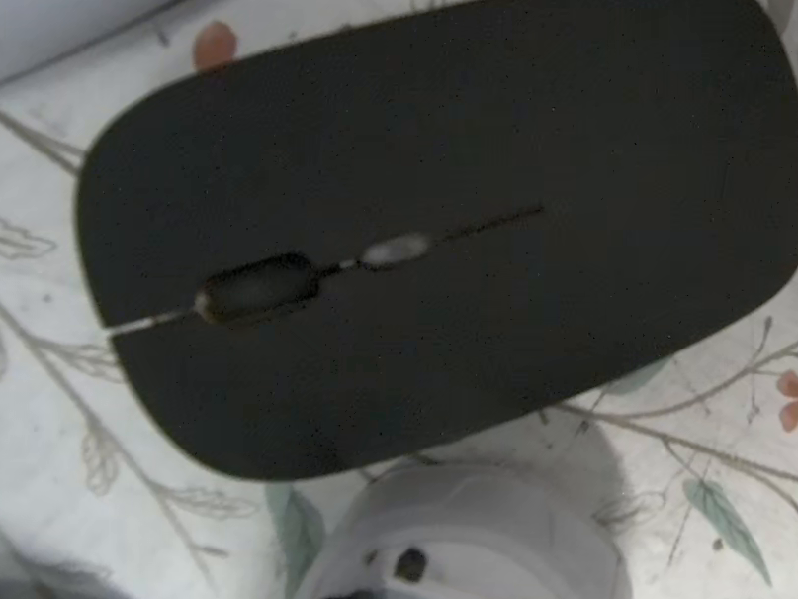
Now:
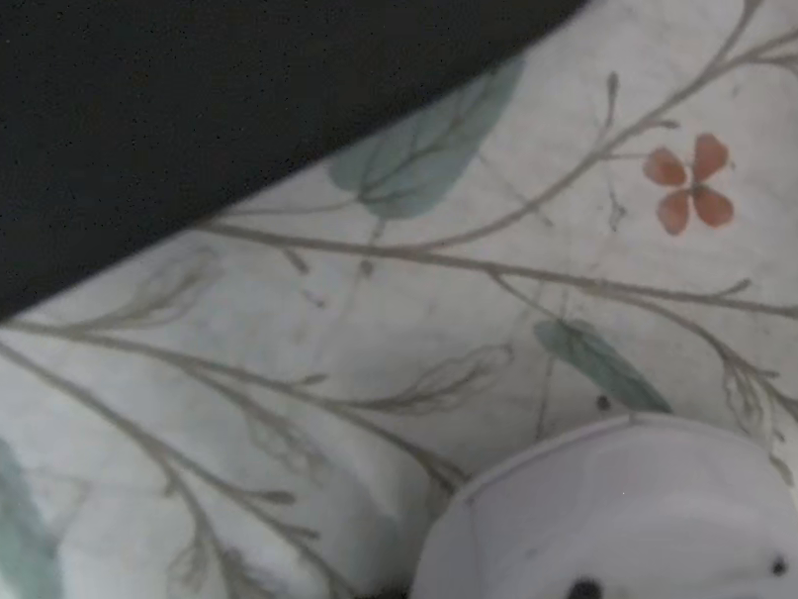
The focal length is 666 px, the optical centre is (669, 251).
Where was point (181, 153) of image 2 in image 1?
[547, 367]
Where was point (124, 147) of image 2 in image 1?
[518, 359]
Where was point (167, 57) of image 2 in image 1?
[557, 310]
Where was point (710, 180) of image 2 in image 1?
out of view
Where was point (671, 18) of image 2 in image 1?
out of view
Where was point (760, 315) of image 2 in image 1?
out of view
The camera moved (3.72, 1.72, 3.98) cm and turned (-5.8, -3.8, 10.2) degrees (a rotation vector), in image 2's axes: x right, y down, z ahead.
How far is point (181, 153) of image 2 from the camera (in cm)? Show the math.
In image 1: (547, 367)
Lens distortion: small, but non-square pixels can throw off triangulation
Depth ≈ 6.3 cm
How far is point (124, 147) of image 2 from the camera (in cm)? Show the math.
In image 1: (518, 359)
Lens distortion: small
With the camera's turn undone = (518, 359) rotated by (5.8, 3.8, -10.2) degrees = (580, 311)
Parallax in x = 580 - 124 = 456 px
Pixels from centre = 580 - 669 = -89 px
Depth = (focal length · move right - pixels from centre · move ahead) / parallax = (666 · 3.72 - (-89) · 3.98) / 456 = (2477.52 - (-354.22)) / 456 = 2831.74 / 456 = 6.2 cm
